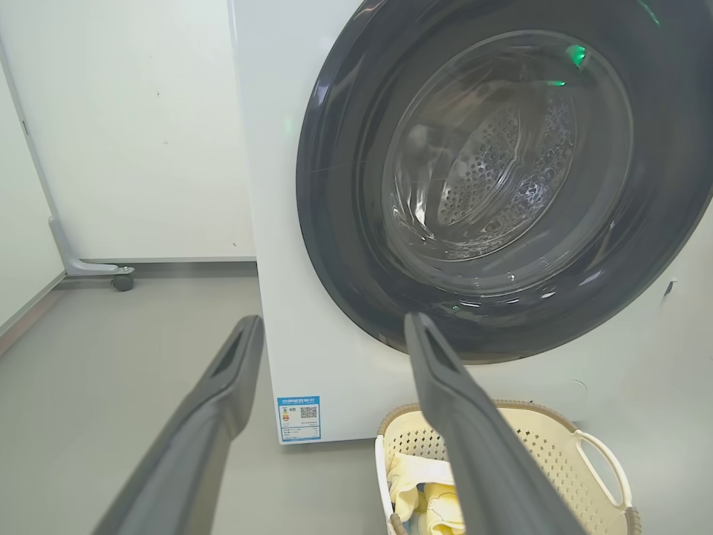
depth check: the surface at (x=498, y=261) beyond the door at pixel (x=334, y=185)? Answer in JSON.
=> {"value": true}
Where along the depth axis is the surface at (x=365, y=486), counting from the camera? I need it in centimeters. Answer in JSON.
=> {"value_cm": 57.1}
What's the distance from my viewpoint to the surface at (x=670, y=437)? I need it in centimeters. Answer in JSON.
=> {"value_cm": 70.7}
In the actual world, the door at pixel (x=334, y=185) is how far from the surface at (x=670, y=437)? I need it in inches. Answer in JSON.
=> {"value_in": 32.2}
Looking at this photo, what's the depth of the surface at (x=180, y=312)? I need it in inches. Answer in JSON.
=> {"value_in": 39.4}
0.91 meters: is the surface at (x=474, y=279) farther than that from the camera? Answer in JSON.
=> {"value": false}
